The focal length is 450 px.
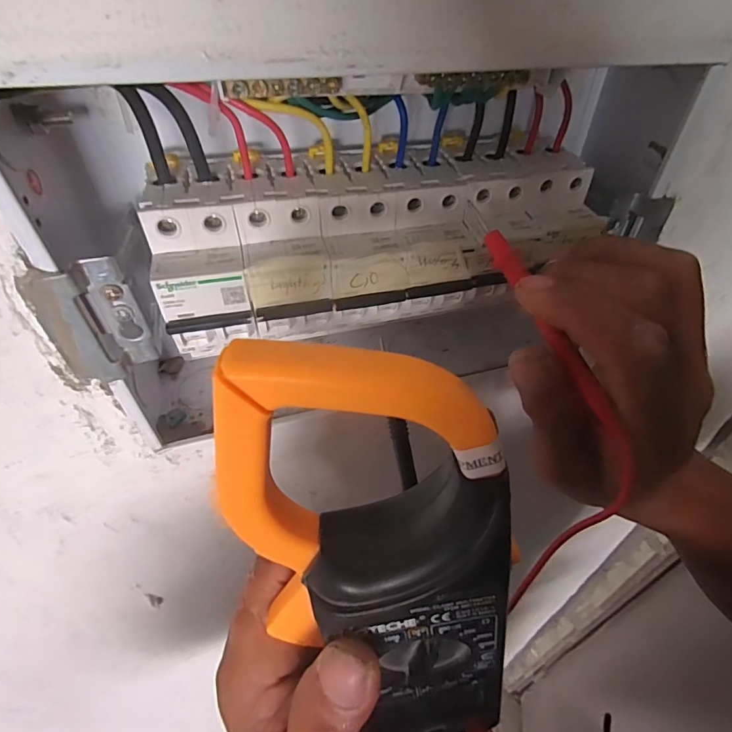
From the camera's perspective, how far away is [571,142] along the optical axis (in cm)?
26.8

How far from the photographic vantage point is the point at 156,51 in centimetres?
13.3

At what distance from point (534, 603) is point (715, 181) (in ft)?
3.629

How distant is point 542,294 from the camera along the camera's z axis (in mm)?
159

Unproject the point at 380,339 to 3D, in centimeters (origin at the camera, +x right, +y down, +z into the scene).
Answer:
(1.4, -2.1, 32.8)

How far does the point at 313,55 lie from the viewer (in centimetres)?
14.1

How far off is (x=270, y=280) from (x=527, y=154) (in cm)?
15.1

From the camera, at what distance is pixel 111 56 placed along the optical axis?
132 millimetres

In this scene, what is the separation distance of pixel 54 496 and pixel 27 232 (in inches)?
6.50

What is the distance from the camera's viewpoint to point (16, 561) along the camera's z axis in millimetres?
297

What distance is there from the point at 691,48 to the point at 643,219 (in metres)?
0.082

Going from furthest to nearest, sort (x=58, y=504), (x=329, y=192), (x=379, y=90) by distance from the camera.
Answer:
(x=58, y=504), (x=329, y=192), (x=379, y=90)

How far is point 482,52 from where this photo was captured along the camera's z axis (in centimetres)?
15.0

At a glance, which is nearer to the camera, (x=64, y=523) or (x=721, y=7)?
(x=721, y=7)

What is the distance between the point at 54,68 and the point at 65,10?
1.5cm

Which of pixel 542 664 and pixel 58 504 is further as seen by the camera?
pixel 542 664

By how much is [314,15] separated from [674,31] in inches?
5.53

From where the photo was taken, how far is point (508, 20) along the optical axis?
14.5cm

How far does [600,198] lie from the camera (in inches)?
9.14

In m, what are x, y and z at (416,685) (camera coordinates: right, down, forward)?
(0.022, 0.127, 0.188)

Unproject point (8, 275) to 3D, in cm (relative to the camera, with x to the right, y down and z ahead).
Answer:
(-12.6, -3.4, 17.1)

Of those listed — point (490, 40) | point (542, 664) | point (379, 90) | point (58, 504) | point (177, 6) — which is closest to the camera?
point (177, 6)
